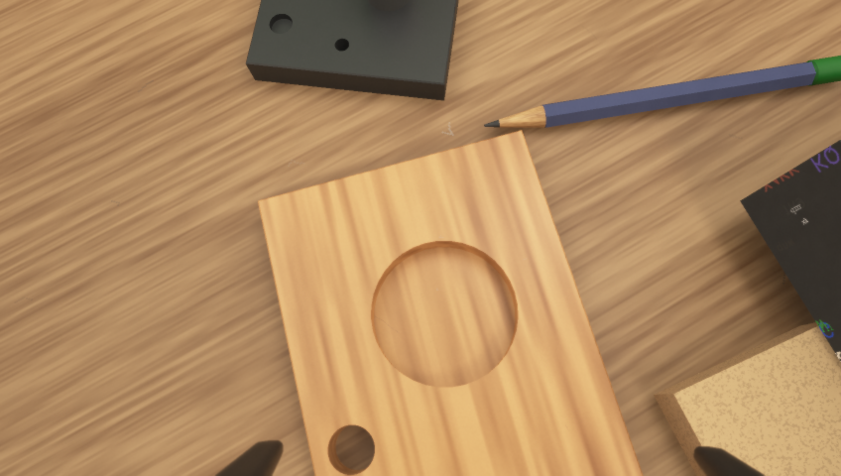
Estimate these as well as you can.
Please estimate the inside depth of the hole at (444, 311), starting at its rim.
approx. 0.9 cm
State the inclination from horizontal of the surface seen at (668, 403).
approx. 90°
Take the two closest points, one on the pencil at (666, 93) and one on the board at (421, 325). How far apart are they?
approx. 0.6 cm
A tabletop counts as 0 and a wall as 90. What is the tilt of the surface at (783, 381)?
approx. 0°
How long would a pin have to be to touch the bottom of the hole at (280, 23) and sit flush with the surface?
approx. 0.3 cm
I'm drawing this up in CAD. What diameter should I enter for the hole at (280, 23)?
approx. 0.9 cm
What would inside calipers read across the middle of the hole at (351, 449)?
approx. 1.5 cm
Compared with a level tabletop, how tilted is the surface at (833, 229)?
approx. 77°
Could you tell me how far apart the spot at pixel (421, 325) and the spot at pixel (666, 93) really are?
approx. 12.4 cm
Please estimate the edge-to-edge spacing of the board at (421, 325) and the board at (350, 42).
approx. 2.6 cm
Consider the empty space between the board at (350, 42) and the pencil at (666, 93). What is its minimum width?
approx. 2.0 cm
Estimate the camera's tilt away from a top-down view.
approx. 16°
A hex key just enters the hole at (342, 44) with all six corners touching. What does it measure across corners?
approx. 0.6 cm
